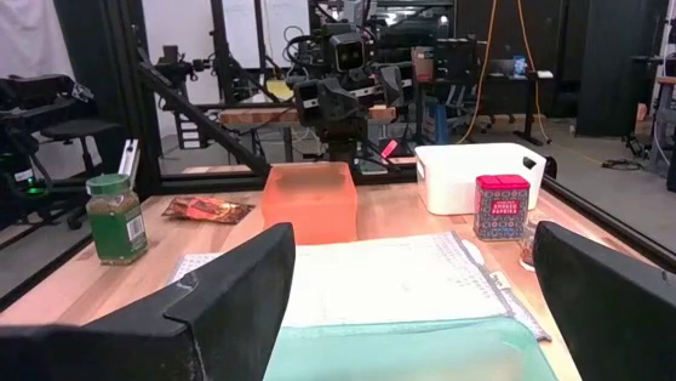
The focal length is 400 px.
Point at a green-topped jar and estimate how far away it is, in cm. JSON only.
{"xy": [116, 225], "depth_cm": 47.2}
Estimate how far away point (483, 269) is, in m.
0.45
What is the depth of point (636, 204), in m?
2.87
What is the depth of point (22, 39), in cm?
257.2
